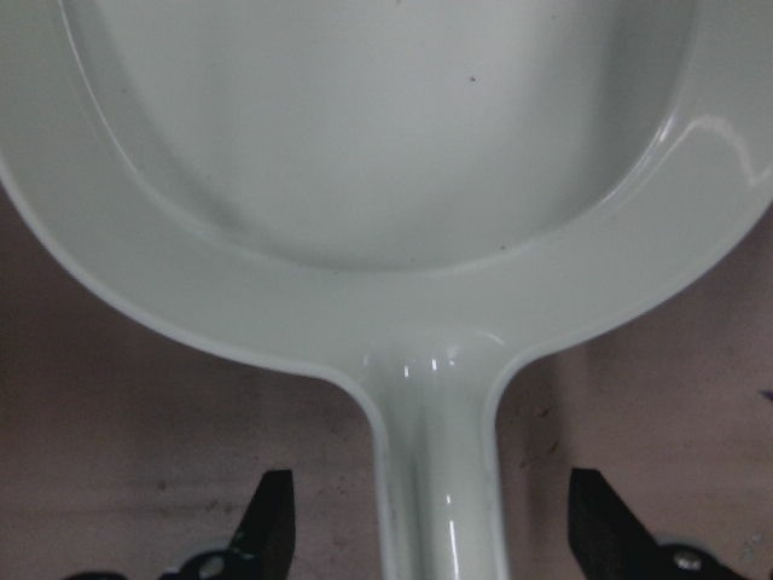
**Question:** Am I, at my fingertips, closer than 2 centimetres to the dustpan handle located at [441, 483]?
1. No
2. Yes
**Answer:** 1

